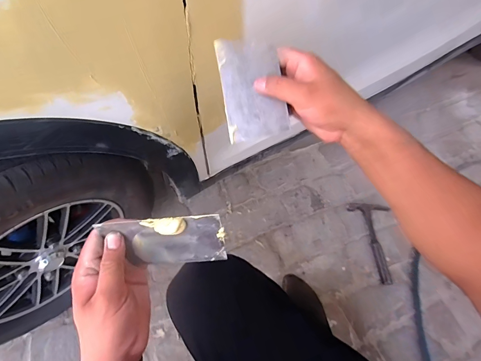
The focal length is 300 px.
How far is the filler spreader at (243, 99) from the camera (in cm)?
36.5
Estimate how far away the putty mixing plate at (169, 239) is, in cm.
33.4
